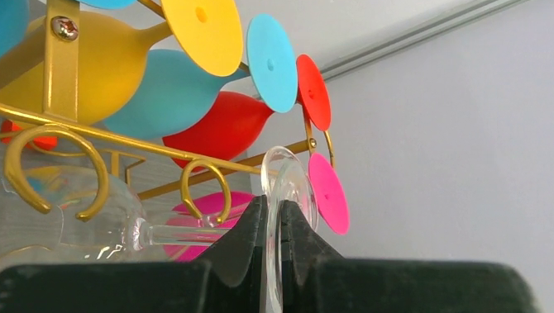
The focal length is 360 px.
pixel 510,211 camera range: 61.5 centimeters.
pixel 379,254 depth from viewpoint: 70.8 centimeters.
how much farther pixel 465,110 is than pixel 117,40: 46.4 centimeters.
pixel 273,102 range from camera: 26.5 centimeters.
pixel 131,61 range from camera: 23.6 centimeters.
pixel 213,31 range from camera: 21.3 centimeters.
